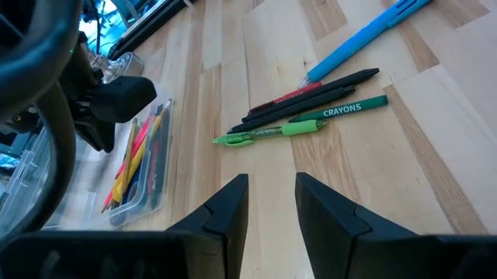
To center the gripper on the green crayon, go left or right?
[a] right [b] left
[a]
